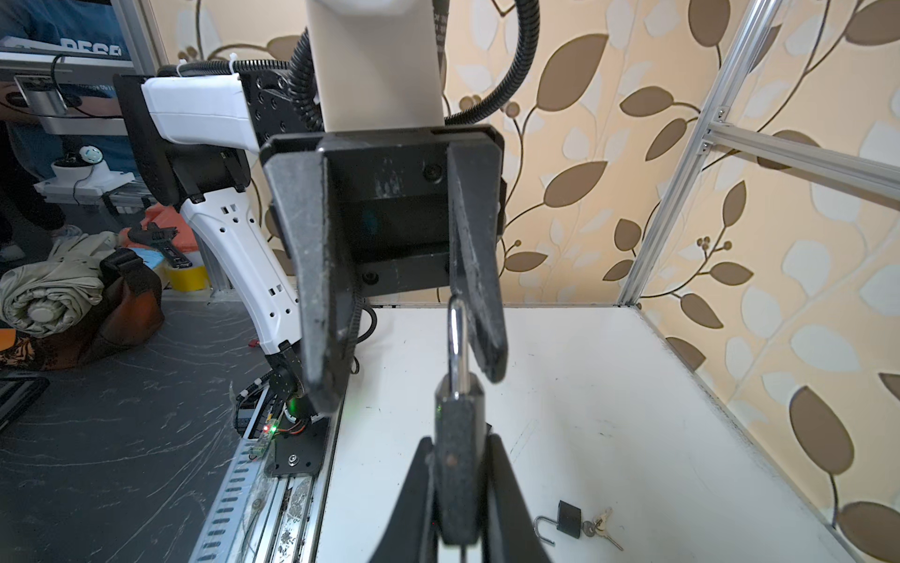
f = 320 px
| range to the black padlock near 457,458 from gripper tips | 1.1 inches |
